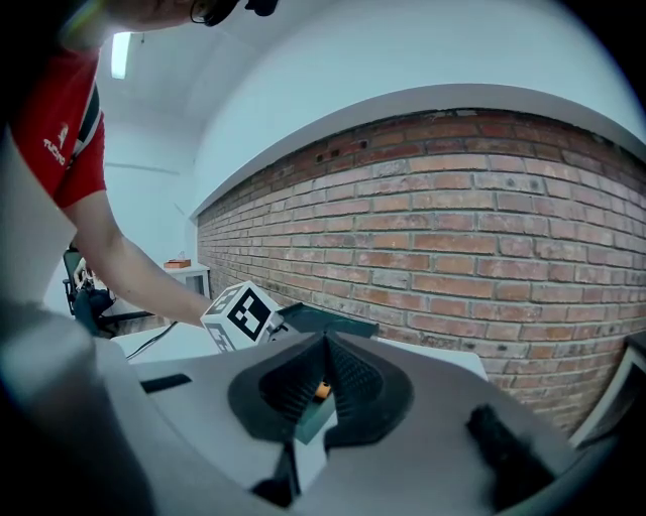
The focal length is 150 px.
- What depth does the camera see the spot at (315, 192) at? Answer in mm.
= 607
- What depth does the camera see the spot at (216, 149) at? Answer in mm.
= 1071
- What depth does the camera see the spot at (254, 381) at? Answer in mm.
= 45
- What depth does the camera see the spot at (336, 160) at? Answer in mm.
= 540
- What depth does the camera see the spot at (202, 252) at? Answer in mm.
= 1776
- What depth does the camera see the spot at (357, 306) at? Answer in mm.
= 520
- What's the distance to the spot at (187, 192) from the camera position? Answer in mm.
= 1780
